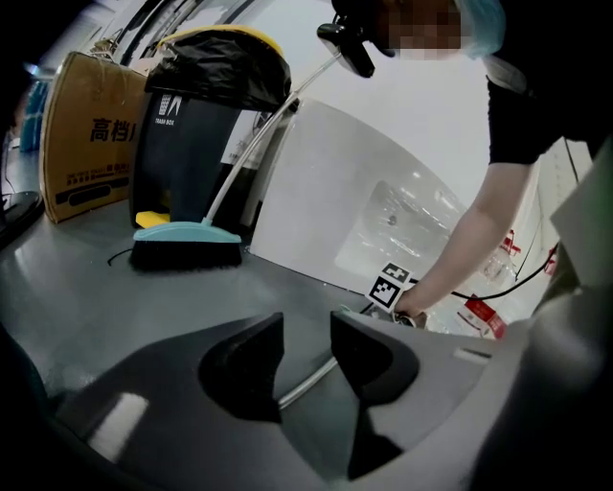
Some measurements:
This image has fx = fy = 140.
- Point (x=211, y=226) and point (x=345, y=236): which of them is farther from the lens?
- point (x=345, y=236)
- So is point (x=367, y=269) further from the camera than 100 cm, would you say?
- no
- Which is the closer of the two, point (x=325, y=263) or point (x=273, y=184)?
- point (x=273, y=184)
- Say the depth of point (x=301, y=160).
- about 35.3 cm
